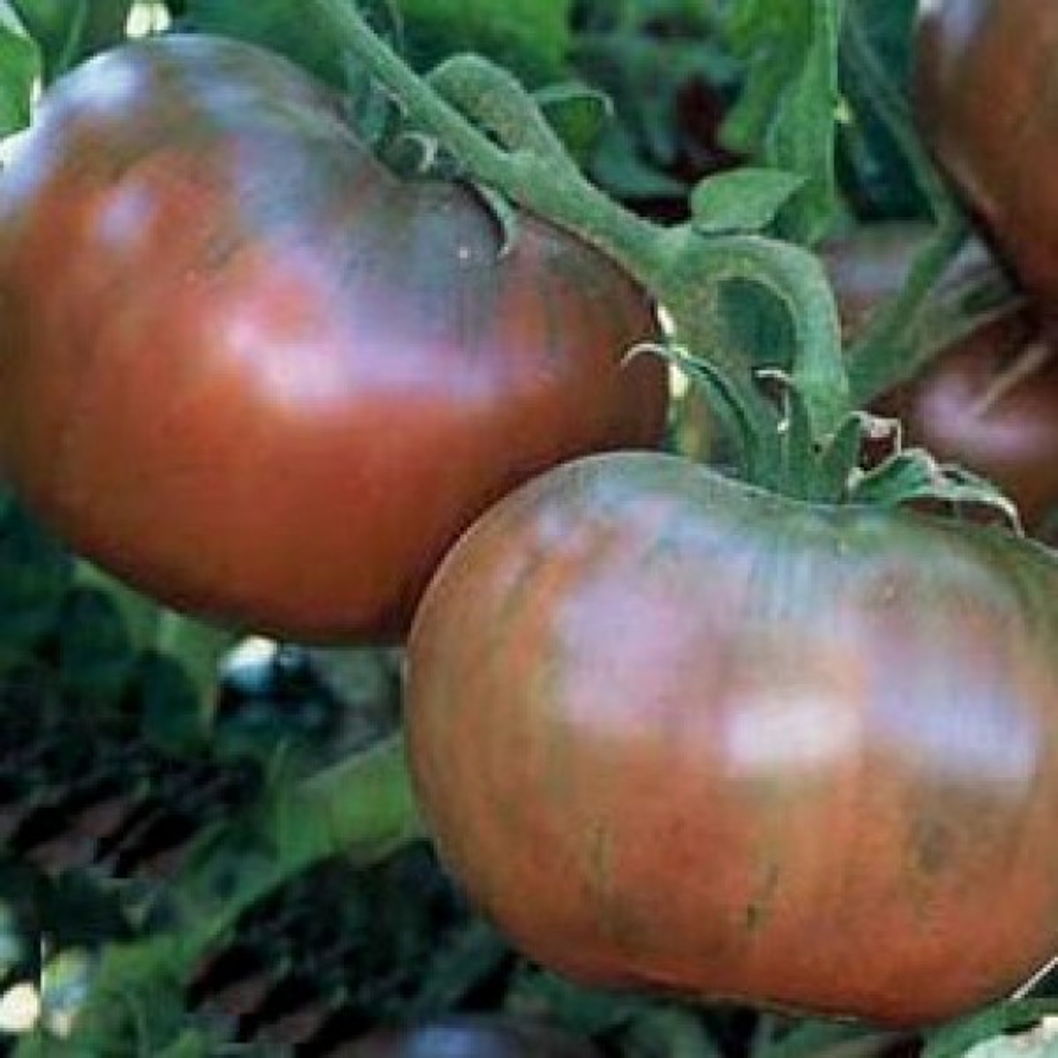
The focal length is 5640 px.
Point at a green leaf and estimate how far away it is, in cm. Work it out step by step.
Pixel: (743, 200)
Edge pixels: (692, 214), (806, 178)
Span in the image = √((806 − 692)² + (214 − 178)²) = 120 px
Actual span ≈ 1.8 cm
Distance from the camera = focal length × actual span ÷ span in the image = 5640 × 1.8 ÷ 120 = 84.6 cm
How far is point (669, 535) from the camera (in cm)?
79.6
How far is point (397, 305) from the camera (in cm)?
85.5
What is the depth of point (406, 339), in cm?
85.3
